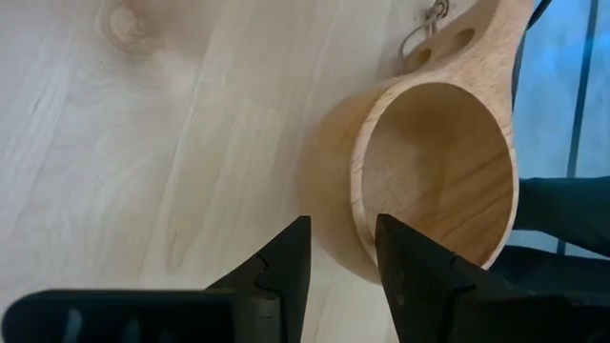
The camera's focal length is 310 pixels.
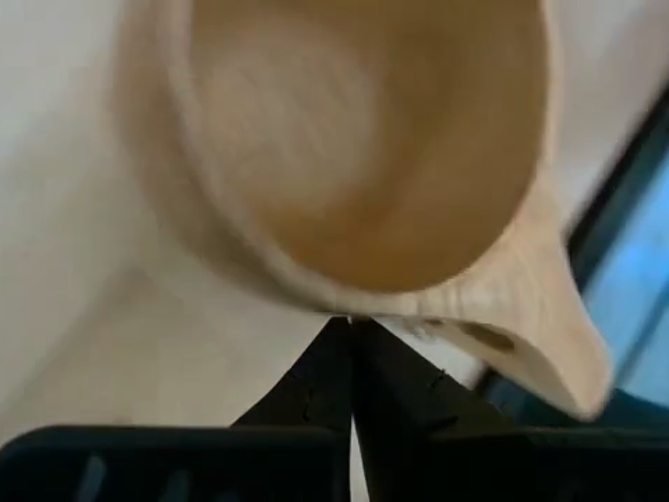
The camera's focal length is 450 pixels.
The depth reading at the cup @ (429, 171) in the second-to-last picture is 16.6 centimeters.
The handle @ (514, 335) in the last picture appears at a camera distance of 11.8 centimeters.
